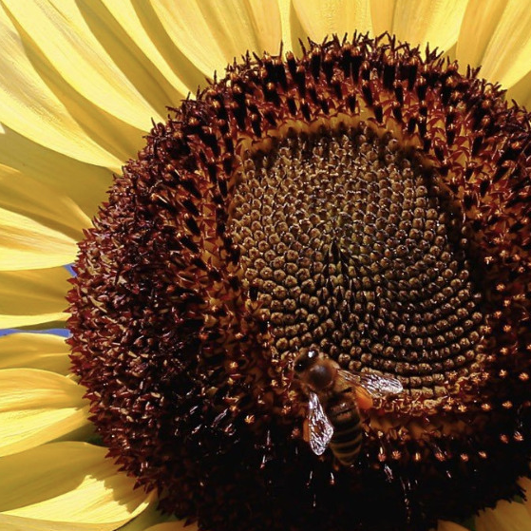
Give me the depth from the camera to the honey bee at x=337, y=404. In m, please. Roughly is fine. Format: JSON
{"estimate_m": 0.29}
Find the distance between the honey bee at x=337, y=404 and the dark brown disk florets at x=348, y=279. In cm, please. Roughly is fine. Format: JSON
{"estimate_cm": 2}
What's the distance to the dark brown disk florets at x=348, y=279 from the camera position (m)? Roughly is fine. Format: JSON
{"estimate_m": 0.30}
